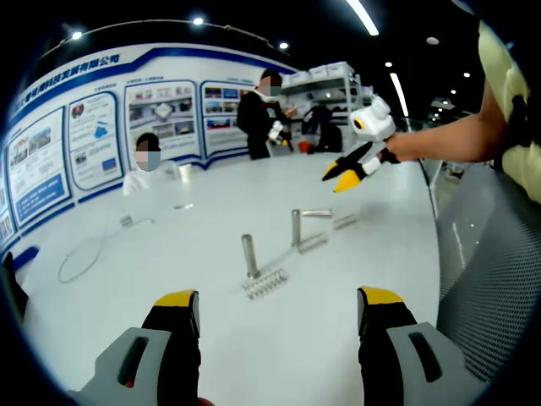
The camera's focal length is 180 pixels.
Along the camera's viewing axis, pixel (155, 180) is 105.4cm out.
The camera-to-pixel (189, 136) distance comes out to 193.3cm.
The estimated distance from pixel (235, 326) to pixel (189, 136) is 229.2cm.
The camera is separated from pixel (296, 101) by 282.3cm.
